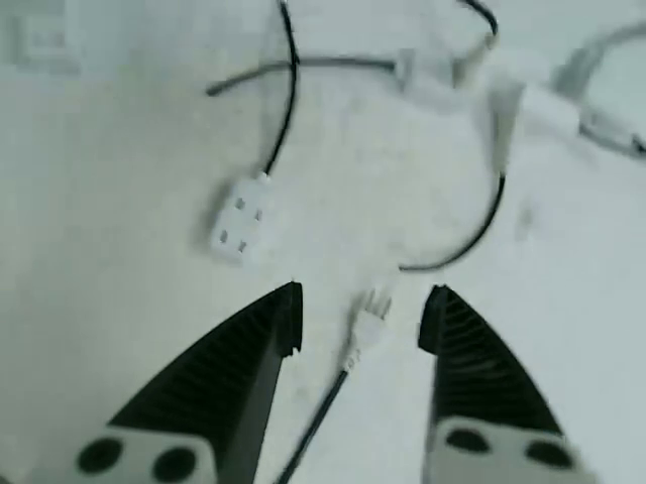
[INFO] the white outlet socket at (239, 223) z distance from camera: 0.286m
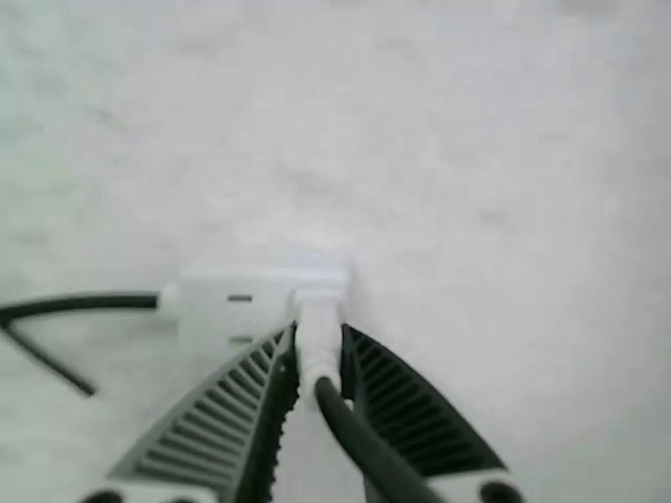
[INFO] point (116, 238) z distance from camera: 0.167m
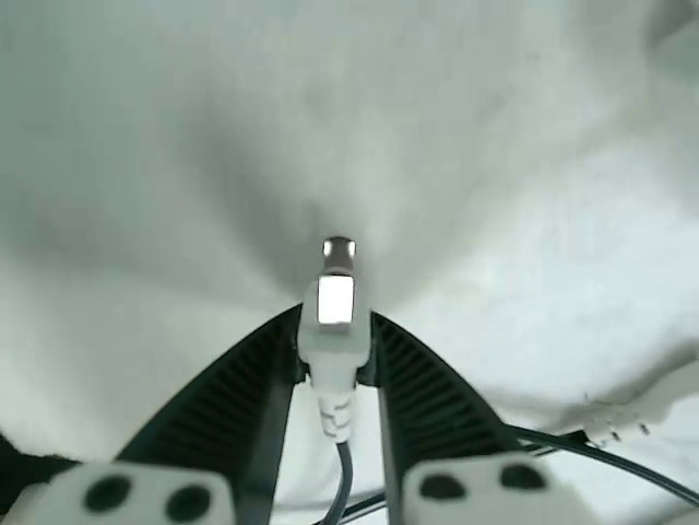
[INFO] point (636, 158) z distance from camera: 0.098m
